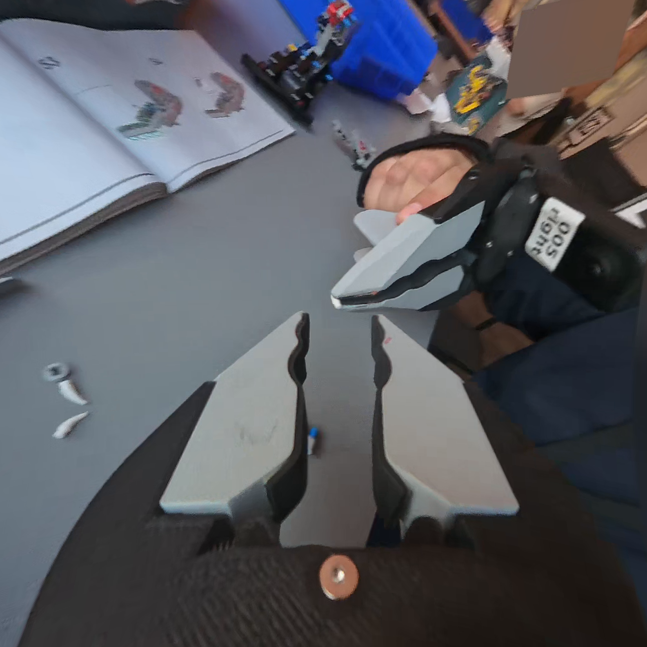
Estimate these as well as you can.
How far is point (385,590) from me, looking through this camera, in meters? approximately 0.045 m
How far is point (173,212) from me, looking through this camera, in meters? approximately 0.233 m
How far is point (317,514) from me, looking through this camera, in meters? approximately 0.186 m
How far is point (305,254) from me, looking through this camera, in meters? approximately 0.291 m
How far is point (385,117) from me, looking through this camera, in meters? approximately 0.577 m
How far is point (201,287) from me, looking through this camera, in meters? approximately 0.217 m
